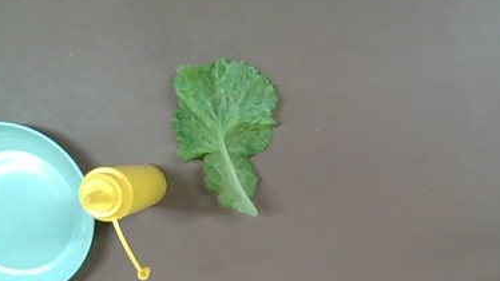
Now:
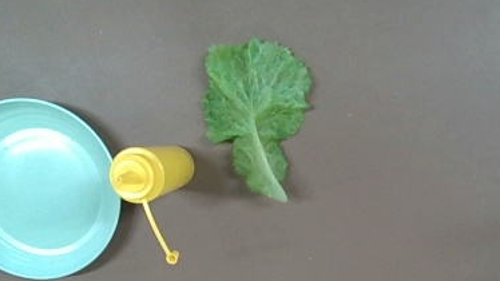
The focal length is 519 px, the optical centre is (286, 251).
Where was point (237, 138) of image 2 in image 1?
[207, 155]
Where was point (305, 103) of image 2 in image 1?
[272, 120]
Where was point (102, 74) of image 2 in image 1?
[73, 96]
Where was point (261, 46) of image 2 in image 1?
[227, 65]
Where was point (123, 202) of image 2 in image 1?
[96, 221]
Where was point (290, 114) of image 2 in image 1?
[258, 130]
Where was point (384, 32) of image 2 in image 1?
[346, 49]
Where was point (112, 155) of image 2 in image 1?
[83, 175]
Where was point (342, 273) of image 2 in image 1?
out of view
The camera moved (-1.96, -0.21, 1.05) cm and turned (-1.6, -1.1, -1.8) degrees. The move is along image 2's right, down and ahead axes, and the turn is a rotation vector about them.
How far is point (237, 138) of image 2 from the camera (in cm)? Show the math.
Same point in image 1: (207, 155)
Lens distortion: small
Without the rotation = (207, 155) rotated by (1.6, 1.1, 1.8) degrees = (220, 138)
Parallax in x = 220 - 237 = -17 px
Pixels from centre = 220 - 286 = -66 px
Depth = (focal length × move right - pixels from centre × move ahead) / parallax = (519 × (-1.96) - (-66) × 1.05) / (-17) = (-1017.24 - (-69.3)) / (-17) = -947.94 / (-17) = 55.8 cm
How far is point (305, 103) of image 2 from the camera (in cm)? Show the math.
Same point in image 1: (272, 120)
Lens distortion: small
Without the rotation = (272, 120) rotated by (1.6, 1.1, 1.8) degrees = (286, 104)
Parallax in x = 286 - 305 = -19 px
Pixels from centre = 286 - 286 = 0 px
Depth = (focal length × move right - pixels from centre × move ahead) / parallax = (519 × (-1.96) - 0 × 1.05) / (-19) = (-1017.24 - 0) / (-19) = -1017.24 / (-19) = 53.5 cm
